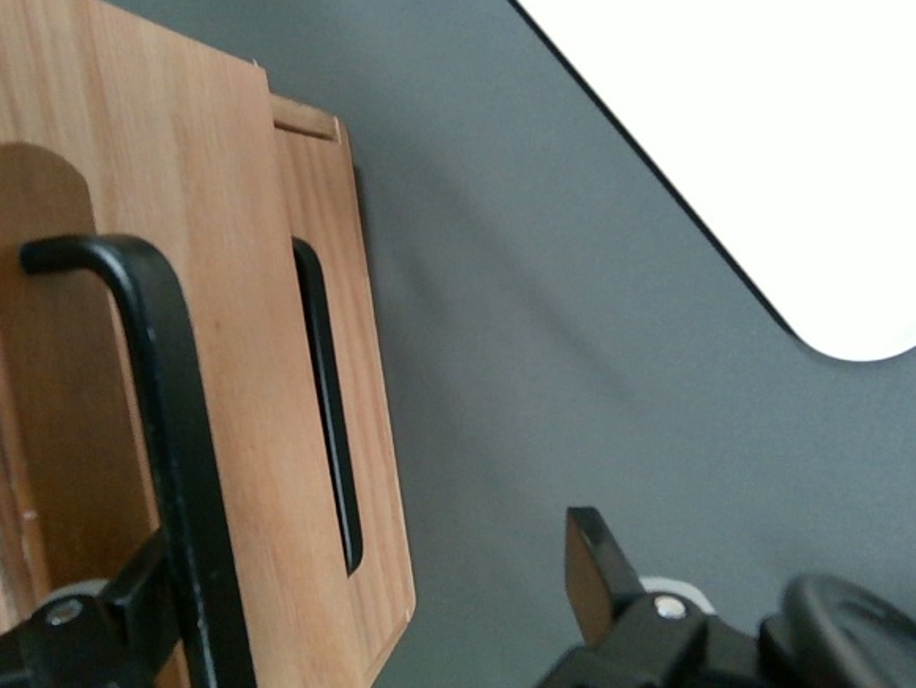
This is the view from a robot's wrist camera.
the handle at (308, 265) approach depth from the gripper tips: 13.3 centimetres.
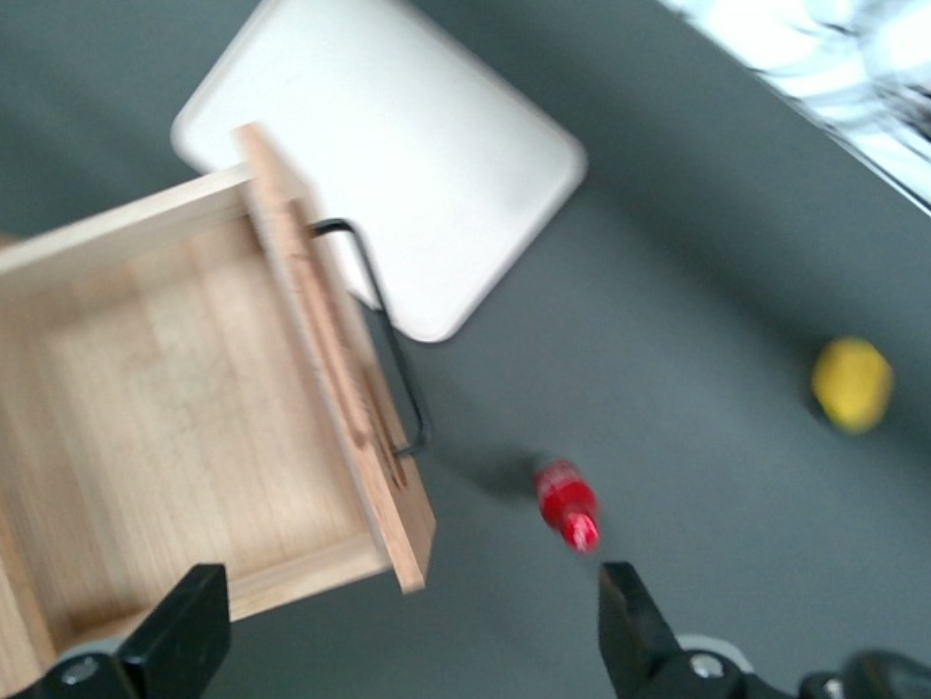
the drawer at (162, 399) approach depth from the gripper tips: 26.2 centimetres.
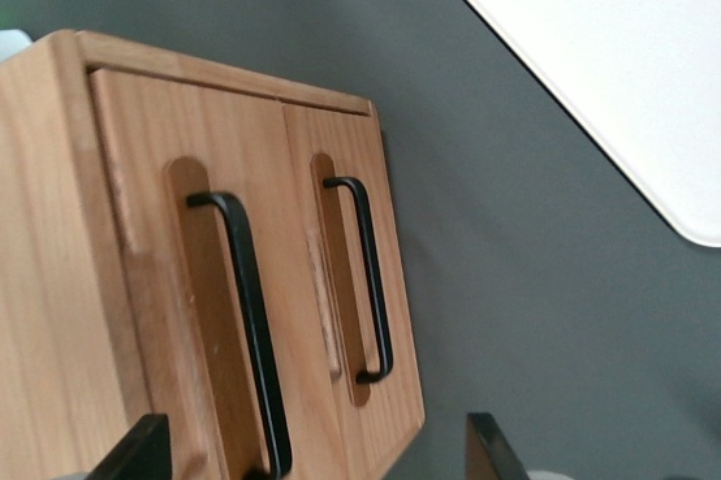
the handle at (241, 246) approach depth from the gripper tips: 11.7 centimetres.
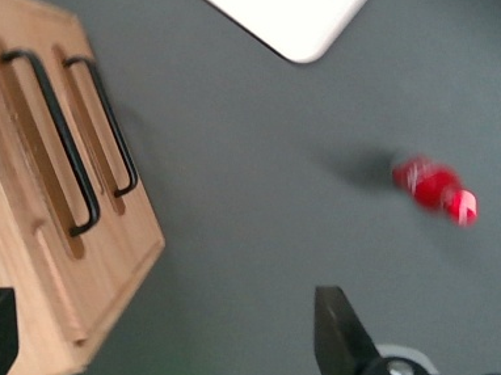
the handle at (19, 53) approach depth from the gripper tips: 28.9 centimetres.
